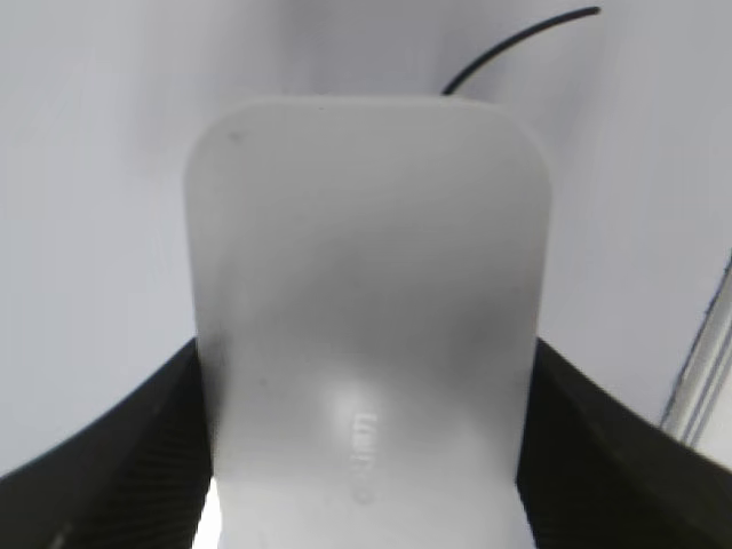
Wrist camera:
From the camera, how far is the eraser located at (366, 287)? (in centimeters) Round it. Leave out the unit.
11
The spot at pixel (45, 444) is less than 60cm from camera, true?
yes
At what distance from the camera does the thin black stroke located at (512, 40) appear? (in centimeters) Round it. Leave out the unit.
20
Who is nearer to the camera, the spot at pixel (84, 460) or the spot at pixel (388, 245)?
spot at pixel (84, 460)
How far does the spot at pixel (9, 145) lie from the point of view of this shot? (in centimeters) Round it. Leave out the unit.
20
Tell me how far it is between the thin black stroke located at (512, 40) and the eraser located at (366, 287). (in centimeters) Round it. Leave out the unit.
14
